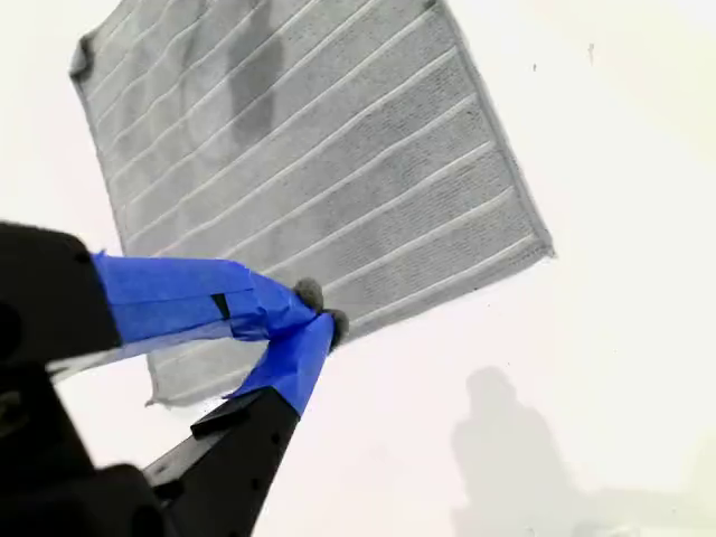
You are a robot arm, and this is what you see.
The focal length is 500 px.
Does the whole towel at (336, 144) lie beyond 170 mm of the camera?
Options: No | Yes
Yes
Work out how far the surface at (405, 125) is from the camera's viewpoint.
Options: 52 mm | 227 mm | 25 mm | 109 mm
227 mm
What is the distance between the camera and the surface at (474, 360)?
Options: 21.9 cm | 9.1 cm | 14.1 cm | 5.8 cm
21.9 cm
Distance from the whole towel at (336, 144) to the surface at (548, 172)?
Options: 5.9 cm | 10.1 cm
10.1 cm
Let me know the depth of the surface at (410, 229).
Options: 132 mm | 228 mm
228 mm
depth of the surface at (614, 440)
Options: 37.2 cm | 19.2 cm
19.2 cm
